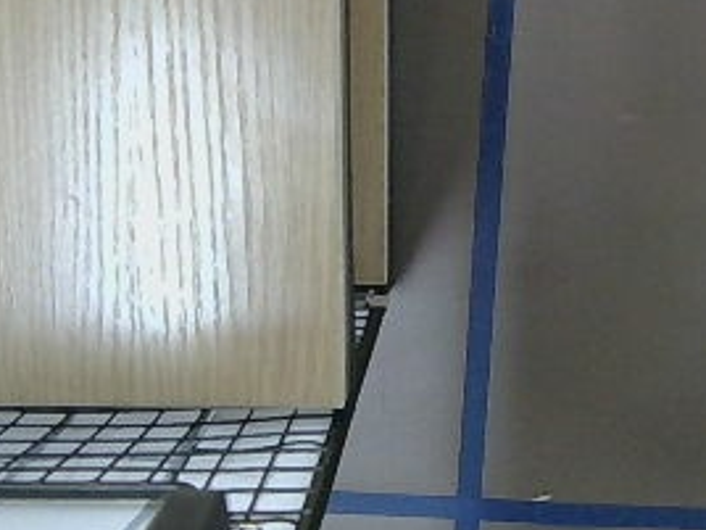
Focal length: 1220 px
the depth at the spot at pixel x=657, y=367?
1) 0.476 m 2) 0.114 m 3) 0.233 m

1

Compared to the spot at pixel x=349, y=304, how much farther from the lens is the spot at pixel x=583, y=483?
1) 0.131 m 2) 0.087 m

2

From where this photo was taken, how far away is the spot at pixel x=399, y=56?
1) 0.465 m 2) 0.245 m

1

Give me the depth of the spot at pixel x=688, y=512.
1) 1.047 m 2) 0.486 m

2

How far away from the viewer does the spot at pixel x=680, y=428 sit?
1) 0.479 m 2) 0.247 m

1

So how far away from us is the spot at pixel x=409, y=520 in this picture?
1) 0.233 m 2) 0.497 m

2

